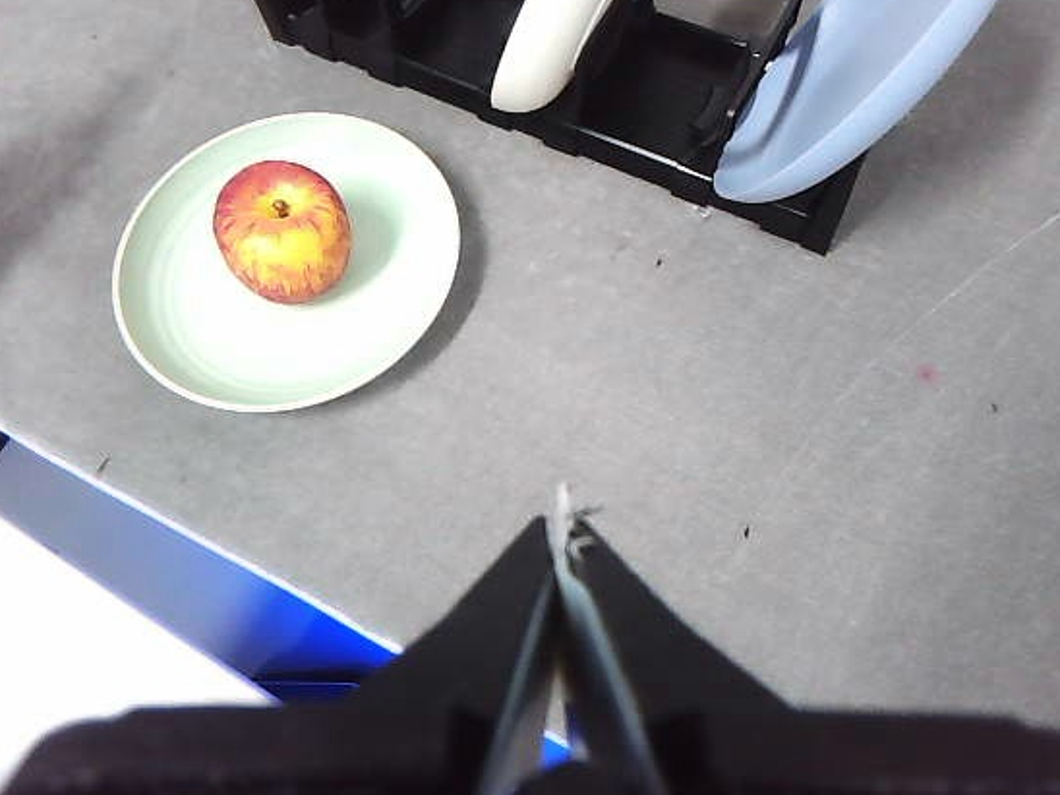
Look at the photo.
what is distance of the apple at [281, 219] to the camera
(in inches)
17.9
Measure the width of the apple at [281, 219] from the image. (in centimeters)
7.6
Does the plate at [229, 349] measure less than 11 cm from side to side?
no
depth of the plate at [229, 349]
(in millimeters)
494
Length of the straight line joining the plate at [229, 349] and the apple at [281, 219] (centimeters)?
8.8
